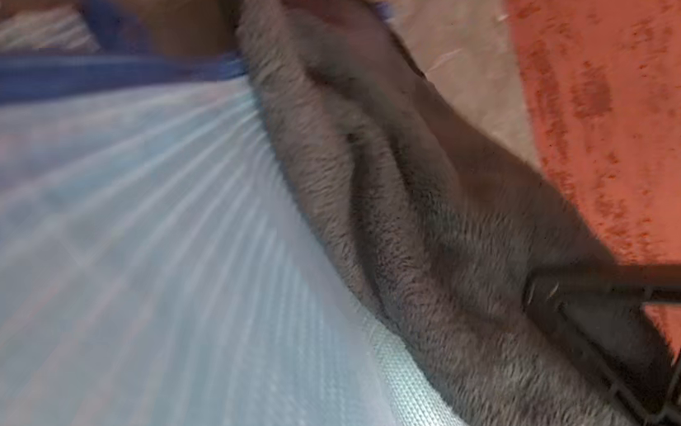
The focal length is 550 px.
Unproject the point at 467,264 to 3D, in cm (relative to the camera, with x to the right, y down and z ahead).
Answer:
(5.0, 1.9, 21.0)

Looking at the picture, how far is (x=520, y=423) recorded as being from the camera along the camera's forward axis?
0.20 metres

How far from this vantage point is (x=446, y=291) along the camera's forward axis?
0.21 meters

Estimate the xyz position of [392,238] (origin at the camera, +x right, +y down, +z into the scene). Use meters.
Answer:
(0.021, 0.010, 0.211)

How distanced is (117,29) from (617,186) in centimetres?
40.2

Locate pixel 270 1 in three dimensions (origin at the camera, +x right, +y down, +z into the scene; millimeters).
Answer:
(-23, -69, 221)

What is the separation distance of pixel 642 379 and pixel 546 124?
32.7 cm

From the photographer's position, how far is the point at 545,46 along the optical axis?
0.46 meters

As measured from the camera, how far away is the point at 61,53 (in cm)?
17.8

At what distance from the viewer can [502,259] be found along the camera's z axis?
209mm

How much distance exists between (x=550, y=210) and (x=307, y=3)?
0.416 feet

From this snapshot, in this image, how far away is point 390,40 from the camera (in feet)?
0.89

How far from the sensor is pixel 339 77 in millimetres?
231

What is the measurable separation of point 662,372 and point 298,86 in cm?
16.5

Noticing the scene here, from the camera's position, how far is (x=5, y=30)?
172 mm

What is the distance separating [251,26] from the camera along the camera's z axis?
0.708ft
